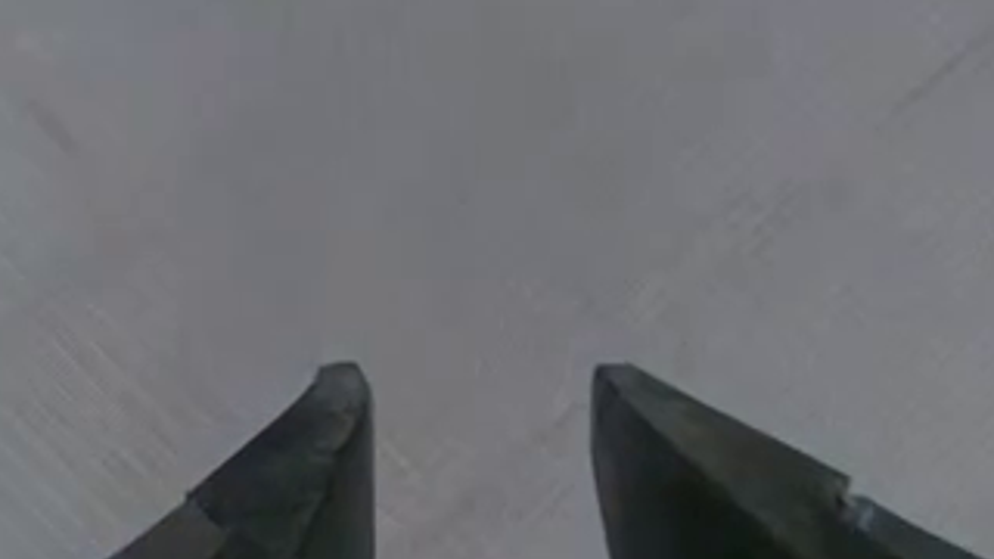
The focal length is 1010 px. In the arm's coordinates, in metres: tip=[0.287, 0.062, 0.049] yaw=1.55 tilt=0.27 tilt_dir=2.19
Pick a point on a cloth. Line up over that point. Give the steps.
Cloth: pixel (476, 430)
Going straight down, the gripper lands at: (378, 313)
Gap right in the picture ≈ 0.017 m
Gap up in the picture ≈ -0.022 m
Picture right, in the arm's axes = (cos(yaw), sin(yaw)) = (cos(1.55), sin(1.55)) = (0.021, 1.000)
Picture up, in the arm's axes = (-sin(yaw), cos(yaw)) = (-1.000, 0.021)
Move = gap right × picture right + gap up × picture up = 0.017 × (0.021, 1.000) + (-0.022) × (-1.000, 0.021) = (0.022, 0.017) m
Target = tip + move = (0.287, 0.062) + (0.022, 0.017) = (0.309, 0.079) m
Distance to move = √(0.022² + 0.017²) = 0.028 m
Lined up already (within 0.02 m)? 0.028 ≥ 0.02, so no
